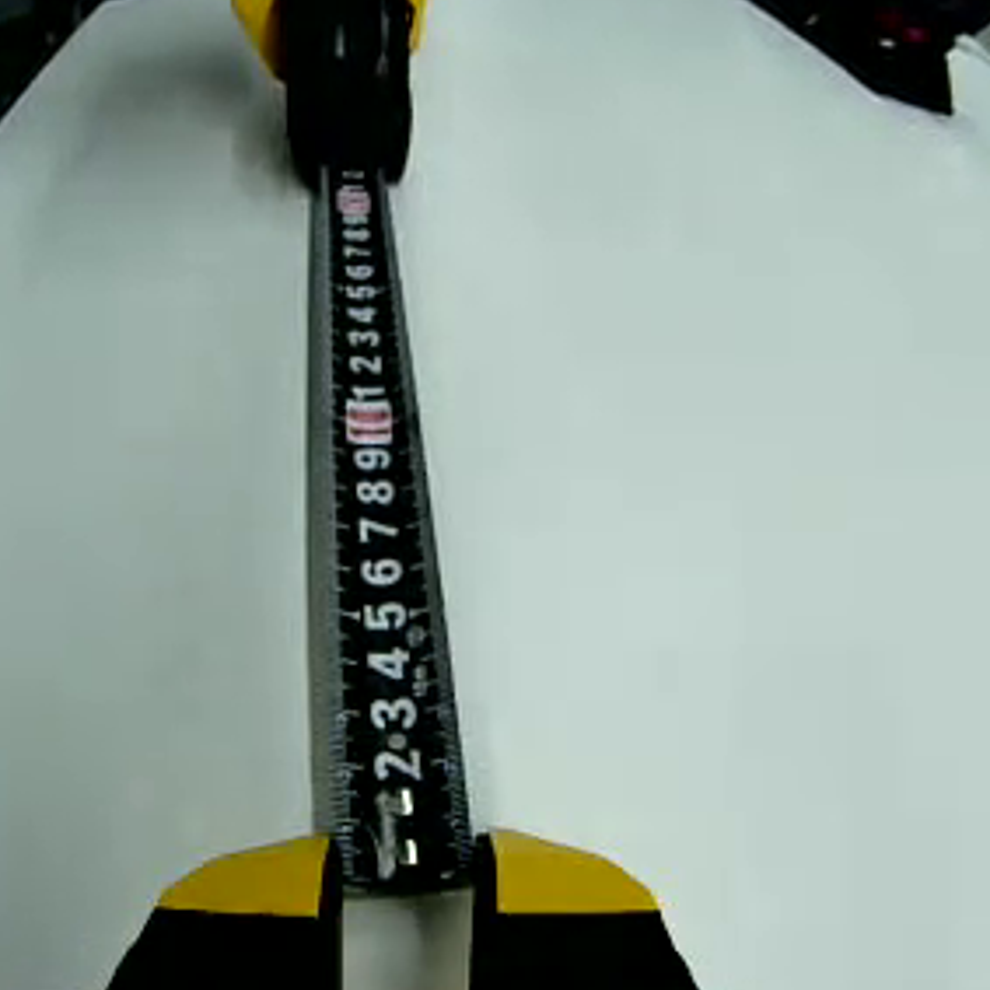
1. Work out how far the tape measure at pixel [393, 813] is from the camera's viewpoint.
119 millimeters from the camera.
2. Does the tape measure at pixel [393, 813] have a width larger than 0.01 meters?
Yep.
